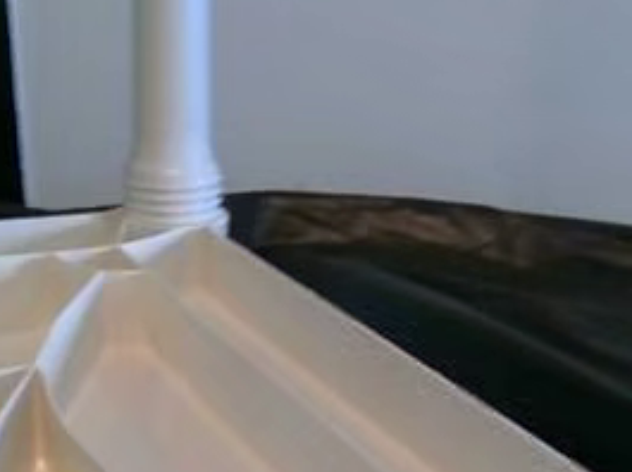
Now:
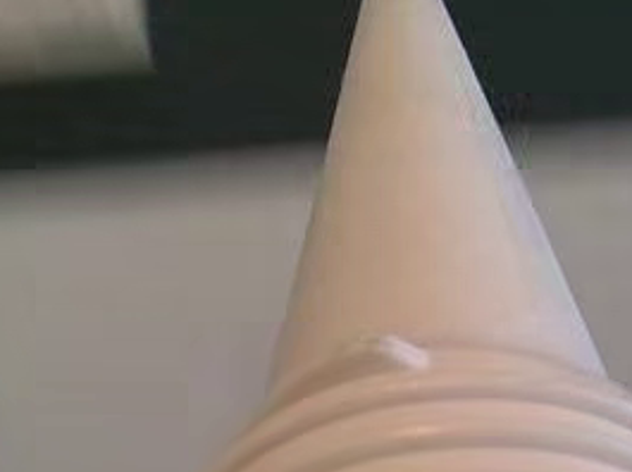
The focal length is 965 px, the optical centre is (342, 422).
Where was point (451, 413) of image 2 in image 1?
out of view
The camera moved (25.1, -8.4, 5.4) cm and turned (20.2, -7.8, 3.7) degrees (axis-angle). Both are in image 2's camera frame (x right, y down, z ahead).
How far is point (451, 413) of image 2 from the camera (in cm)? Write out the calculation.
In image 1: out of view, so can't triangulate
Depth by eye ≈ 6.2 cm
